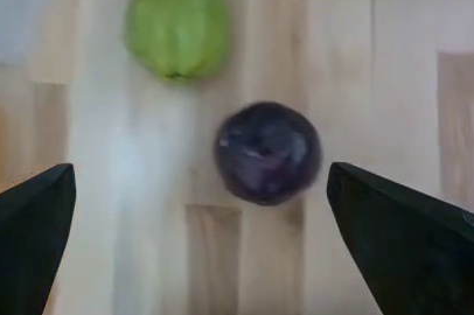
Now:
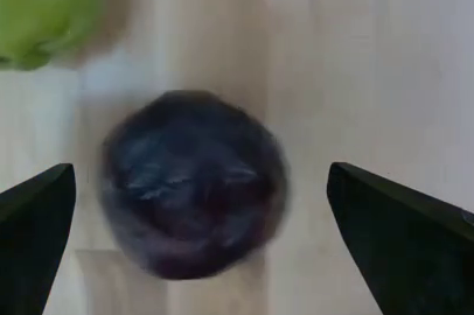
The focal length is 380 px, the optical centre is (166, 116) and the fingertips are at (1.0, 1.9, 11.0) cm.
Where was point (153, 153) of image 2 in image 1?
[245, 129]
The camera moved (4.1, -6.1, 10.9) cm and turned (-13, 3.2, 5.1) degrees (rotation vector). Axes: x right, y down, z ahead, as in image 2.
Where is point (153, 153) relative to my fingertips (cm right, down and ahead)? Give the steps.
Same point in image 1: (245, 129)
Lens distortion: small
Without the rotation = (245, 129) rotated by (13, -3.2, -5.1) degrees = (221, 36)
Disparity in y = 36 - 153 = -117 px
Pixels from centre = 36 - 116 = -80 px
Depth = (focal length · move down - pixels from centre · move ahead) / disparity = (380 · (-6.1) - (-80) · 10.9) / (-117) = (-2318 - (-872)) / (-117) = -1446 / (-117) = 12.4 cm
Right of the camera = (x - centre x) · depth / focal length = (153 - 166) · 12.4 / 380 = -0.4 cm
Down from the camera = (y - centre y) · depth / focal length = (153 - 116) · 12.4 / 380 = 1.2 cm
Offset = (right, down, depth) - fingertips = (-0.4, 1.2, 12.4) - (1.0, 1.9, 11.0) = (-1.4, -0.7, 1.4) cm
Would the fingertips close on that exact spot? no
